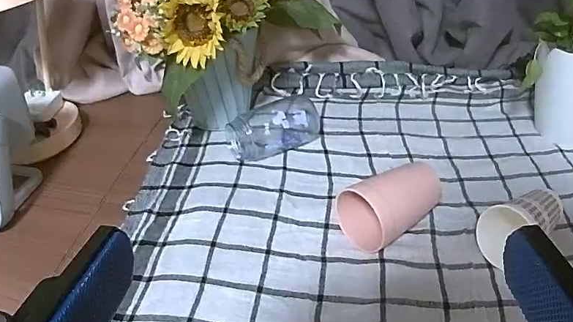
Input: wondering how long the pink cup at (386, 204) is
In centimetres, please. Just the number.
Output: 12.2
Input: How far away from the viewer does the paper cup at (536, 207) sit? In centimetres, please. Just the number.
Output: 41.9
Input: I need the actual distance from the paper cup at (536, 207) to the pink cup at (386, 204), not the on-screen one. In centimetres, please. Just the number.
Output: 15.9
